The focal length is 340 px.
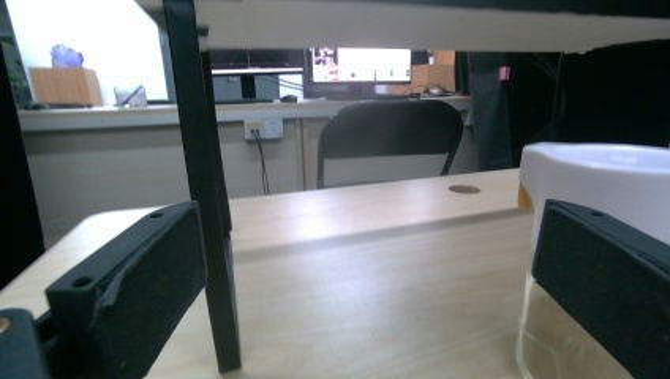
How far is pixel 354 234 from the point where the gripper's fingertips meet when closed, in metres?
0.283

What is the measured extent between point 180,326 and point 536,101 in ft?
5.304

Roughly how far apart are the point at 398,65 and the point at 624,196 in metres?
1.920

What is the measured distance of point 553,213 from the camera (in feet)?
0.276

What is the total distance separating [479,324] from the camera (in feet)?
0.787

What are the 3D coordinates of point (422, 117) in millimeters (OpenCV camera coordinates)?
(246, -204, 969)

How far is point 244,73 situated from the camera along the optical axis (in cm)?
176.3

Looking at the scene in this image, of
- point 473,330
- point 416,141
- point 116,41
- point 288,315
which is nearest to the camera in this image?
point 473,330

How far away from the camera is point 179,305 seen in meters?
0.078

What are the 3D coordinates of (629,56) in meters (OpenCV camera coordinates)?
(1.005, -0.457, 1.163)

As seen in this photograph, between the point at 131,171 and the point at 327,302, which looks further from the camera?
the point at 131,171

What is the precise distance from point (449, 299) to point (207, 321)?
18.5 centimetres

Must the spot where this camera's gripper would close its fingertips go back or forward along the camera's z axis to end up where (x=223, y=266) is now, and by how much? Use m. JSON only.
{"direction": "forward", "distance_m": 0.068}

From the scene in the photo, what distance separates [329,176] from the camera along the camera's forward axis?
5.177ft

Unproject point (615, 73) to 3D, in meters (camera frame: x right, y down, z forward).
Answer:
(0.993, -0.413, 1.207)

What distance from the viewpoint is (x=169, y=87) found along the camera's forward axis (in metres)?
4.023

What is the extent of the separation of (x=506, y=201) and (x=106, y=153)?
4.769ft

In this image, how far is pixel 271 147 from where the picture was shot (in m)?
1.547

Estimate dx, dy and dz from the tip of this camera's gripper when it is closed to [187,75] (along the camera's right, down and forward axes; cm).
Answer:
(-7.7, -5.9, 4.1)

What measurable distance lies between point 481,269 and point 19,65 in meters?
4.961

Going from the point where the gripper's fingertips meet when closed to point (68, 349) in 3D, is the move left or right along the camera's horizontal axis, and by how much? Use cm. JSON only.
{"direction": "left", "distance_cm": 5.1}

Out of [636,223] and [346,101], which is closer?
[636,223]

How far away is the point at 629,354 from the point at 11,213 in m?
1.415

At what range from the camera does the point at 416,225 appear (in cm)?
41.5

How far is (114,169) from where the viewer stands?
137.9 cm

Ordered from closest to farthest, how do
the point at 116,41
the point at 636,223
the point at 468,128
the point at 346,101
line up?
the point at 636,223 < the point at 346,101 < the point at 468,128 < the point at 116,41

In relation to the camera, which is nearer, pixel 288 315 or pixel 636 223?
pixel 636 223
